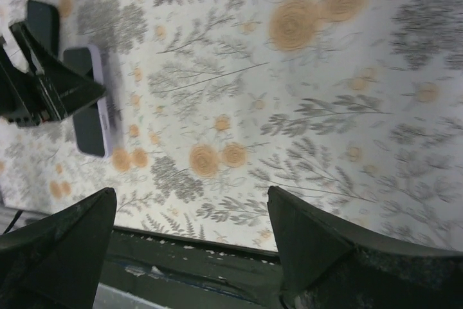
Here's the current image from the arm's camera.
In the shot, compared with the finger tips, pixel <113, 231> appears lower.
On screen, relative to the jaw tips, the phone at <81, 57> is higher.
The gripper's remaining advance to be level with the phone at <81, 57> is 0.240 metres.
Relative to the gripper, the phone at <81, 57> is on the left.
